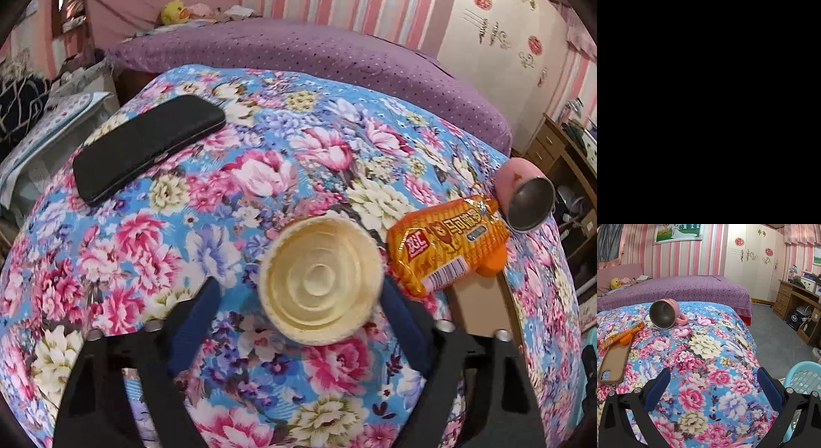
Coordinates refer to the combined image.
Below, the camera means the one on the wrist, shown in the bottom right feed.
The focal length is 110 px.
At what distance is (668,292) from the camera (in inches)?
33.42

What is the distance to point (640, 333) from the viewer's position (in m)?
0.240

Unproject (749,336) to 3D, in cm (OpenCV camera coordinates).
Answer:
(14.3, 0.0, 36.1)

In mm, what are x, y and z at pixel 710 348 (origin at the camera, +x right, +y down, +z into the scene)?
(4, 24, 205)

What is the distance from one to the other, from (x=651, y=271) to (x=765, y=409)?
3.296 meters

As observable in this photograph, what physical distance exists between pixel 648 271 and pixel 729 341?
3195 mm

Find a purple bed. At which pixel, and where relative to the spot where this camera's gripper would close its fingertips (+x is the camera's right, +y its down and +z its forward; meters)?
(678,291), offset (-0.277, -0.434, 0.726)

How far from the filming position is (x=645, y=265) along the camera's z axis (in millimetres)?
2066

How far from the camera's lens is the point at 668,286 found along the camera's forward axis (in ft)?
2.921

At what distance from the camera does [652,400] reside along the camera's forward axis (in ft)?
0.215

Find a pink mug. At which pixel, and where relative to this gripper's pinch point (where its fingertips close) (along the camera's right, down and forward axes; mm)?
(666, 313), offset (-125, -101, 148)

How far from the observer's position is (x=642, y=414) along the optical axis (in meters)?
0.042

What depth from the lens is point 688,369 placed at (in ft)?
0.551

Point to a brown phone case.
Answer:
(614,362)

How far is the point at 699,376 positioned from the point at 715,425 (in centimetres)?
8.0

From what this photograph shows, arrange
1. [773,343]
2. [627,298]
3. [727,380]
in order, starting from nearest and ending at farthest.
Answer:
[727,380] → [627,298] → [773,343]

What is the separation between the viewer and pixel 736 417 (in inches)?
4.01

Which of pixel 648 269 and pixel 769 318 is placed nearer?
pixel 769 318

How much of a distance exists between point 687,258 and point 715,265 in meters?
0.750

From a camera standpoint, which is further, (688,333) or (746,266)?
(746,266)
